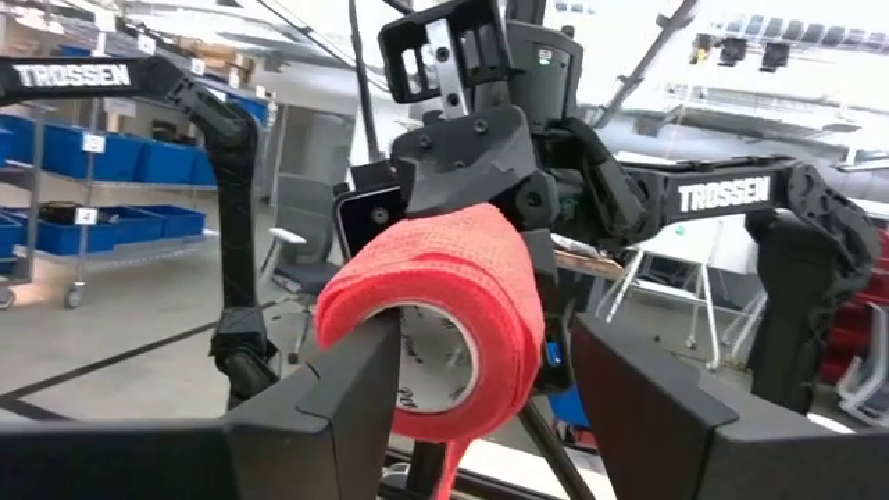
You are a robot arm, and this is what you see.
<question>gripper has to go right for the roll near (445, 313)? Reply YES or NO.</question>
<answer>NO</answer>
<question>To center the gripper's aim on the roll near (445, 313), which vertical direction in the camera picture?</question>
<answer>up</answer>
